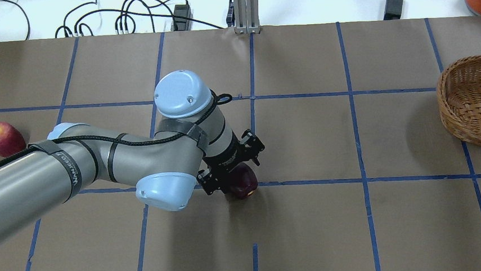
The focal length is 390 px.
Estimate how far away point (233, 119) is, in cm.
95.8
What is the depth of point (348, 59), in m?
1.016
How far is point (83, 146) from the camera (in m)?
0.527
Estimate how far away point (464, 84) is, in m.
0.943
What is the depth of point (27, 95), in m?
1.033
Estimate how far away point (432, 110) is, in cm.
93.8
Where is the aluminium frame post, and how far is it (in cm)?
(245, 0), 97.2 cm
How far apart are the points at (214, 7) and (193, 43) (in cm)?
23.3
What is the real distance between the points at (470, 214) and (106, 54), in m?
0.987
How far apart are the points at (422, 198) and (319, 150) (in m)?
0.245
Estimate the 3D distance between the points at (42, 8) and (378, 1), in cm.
106.9
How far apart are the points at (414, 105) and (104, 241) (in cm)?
78.3
